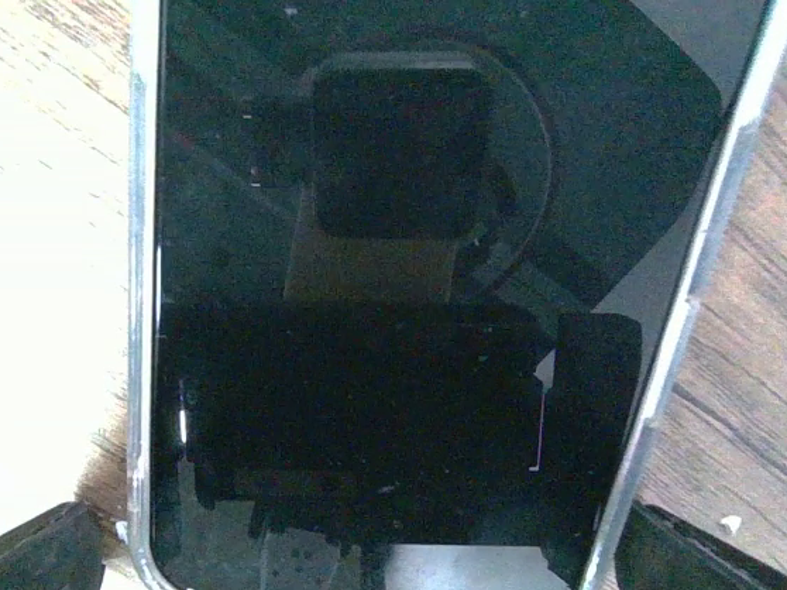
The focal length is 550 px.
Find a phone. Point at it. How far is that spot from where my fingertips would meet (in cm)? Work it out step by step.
Where the fingertips would meet: pixel (359, 537), depth ≈ 9.5 cm
Phone: pixel (426, 232), depth ≈ 7.1 cm
Forward = object depth − fingertip depth = 7.1 − 9.5 = -2.4 cm
Right of the fingertips ≈ 0.8 cm
Down from the fingertips ≈ -4.8 cm
Straight-line distance = √(forward² + right² + down²) = √((-2.4)² + 0.8² + (-4.8)²) = 5.4 cm
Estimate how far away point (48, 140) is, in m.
0.077
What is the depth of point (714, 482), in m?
0.093
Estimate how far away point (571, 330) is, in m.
0.074
